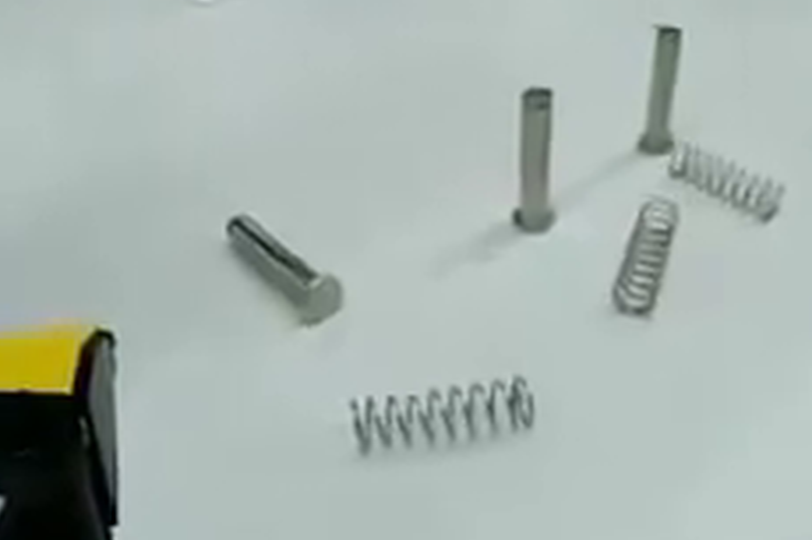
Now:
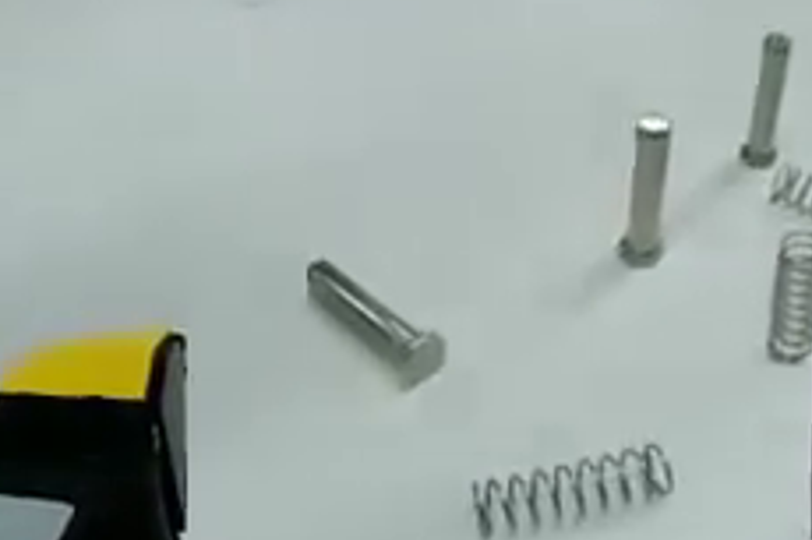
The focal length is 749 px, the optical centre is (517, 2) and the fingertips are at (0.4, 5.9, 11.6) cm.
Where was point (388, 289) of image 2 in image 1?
[295, 242]
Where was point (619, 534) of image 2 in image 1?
[484, 455]
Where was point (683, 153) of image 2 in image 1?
[576, 133]
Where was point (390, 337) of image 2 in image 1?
[293, 280]
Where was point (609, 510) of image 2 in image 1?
[475, 433]
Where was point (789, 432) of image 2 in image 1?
[654, 376]
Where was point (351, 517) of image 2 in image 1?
[246, 429]
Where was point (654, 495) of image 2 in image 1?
[519, 423]
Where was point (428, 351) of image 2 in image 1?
[326, 292]
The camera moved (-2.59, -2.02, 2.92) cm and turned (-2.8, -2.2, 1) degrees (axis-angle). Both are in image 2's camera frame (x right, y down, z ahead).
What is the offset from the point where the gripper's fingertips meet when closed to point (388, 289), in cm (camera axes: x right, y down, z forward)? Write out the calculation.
Match in image 1: (295, 242)
Lens distortion: noticeable, but triangulation still works here
Without the rotation = (295, 242) rotated by (2.8, 2.2, -1) degrees = (333, 203)
Parallax in y = 203 − 289 = -86 px
Pixels from centre = 203 − 2 = 201 px
Depth = (focal length × move down − pixels from centre × move ahead) / parallax = (749 × (-2.02) − 201 × 2.92) / (-86) = (-1512.98 − 586.92) / (-86) = -2099.9 / (-86) = 24.4 cm
Right of the camera ≈ -4.5 cm
Down from the camera ≈ 9.9 cm
Offset = (right, down, depth) − fingertips = (-4.5, 9.9, 24.4) − (0.4, 5.9, 11.6) = (-4.9, 4.0, 12.8) cm
If I closed now, would that point be between the fingertips? no
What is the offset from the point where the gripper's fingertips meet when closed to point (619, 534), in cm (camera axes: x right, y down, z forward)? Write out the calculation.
Match in image 1: (484, 455)
Lens distortion: too large to triangulate
Estimated depth ≈ 15.8 cm
Right of the camera ≈ 2.7 cm
Down from the camera ≈ 13.9 cm
Offset = (right, down, depth) − fingertips = (2.7, 13.9, 15.8) − (0.4, 5.9, 11.6) = (2.3, 8.0, 4.2) cm
If I closed now, would that point be between the fingertips? no
